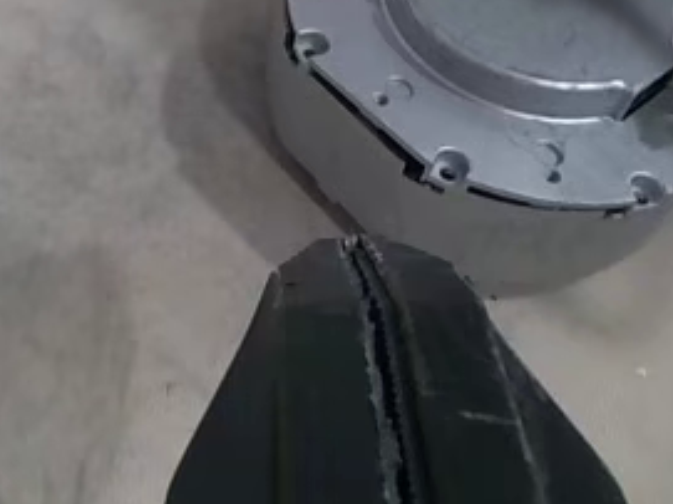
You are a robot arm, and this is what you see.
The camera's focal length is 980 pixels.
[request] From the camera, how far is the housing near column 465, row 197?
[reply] 16 cm
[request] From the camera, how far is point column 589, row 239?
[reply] 17 cm
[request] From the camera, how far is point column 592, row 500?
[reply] 7 cm
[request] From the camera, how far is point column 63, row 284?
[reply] 17 cm
